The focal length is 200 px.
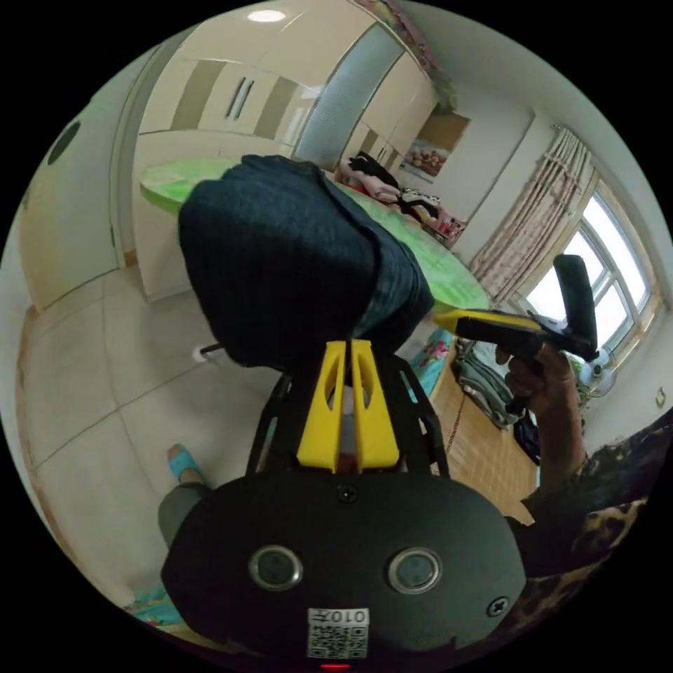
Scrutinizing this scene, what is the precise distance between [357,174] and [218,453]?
73.97 inches

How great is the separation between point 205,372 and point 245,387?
0.220m

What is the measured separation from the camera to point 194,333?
2.970 feet

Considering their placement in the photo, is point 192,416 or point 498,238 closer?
point 192,416

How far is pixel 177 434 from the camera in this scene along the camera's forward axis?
0.605m

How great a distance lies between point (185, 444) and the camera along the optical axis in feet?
1.966

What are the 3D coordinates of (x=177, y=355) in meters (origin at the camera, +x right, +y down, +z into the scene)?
(-0.813, 0.060, 0.795)

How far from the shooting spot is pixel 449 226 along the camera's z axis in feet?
6.064

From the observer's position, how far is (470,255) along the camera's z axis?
71.95 inches

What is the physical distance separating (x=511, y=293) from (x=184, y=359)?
9.589ft

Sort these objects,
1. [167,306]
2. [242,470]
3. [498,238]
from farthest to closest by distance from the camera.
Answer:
[498,238]
[167,306]
[242,470]

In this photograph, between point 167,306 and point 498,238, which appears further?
point 498,238

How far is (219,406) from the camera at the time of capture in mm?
768

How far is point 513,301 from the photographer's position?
174.9cm

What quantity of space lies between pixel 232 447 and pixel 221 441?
5.5 cm

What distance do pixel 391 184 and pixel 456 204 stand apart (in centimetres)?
109.4

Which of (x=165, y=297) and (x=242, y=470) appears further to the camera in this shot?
(x=165, y=297)

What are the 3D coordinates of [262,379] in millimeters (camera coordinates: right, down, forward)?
(-387, 181, 945)

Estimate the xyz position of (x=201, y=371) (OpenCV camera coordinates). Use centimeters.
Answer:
(-66.8, 13.6, 81.7)

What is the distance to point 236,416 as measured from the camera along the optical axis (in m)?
0.780

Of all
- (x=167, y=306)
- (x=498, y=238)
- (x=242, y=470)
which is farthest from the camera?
(x=498, y=238)

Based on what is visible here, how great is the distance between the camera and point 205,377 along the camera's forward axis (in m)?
0.814

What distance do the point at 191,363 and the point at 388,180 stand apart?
1.864 metres
